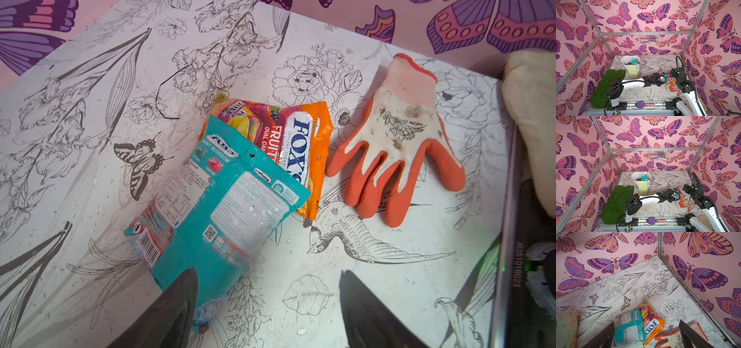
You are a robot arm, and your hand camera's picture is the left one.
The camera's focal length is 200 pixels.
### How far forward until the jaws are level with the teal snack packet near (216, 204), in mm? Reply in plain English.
The approach-axis offset between the TCP and the teal snack packet near (216, 204) is 97 mm.

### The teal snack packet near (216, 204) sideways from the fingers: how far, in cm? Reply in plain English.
For the fingers to line up with the teal snack packet near (216, 204), the hand should shift 4.8 cm left.

